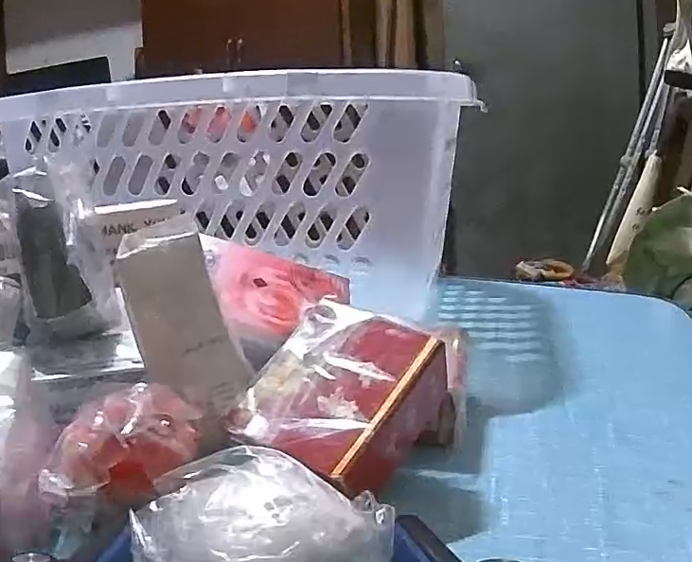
Operator: depth from camera for the white perforated basket at pixel x=235, y=155
Measure in mm. Use a full sentence.
Robot: Measured from the camera, the white perforated basket at pixel x=235, y=155 is 339 millimetres away.
Operator: Okay, the spot at pixel x=660, y=282 versus the plastic bag at pixel x=263, y=535: which one's closer to the camera? Use a full sentence.
Robot: Of the spot at pixel x=660, y=282 and the plastic bag at pixel x=263, y=535, the shallower in depth is the plastic bag at pixel x=263, y=535.
Operator: Depth of the spot at pixel x=551, y=182 from the viewer in mm? Use a full sentence.
Robot: The camera's distance to the spot at pixel x=551, y=182 comes out to 2633 millimetres.
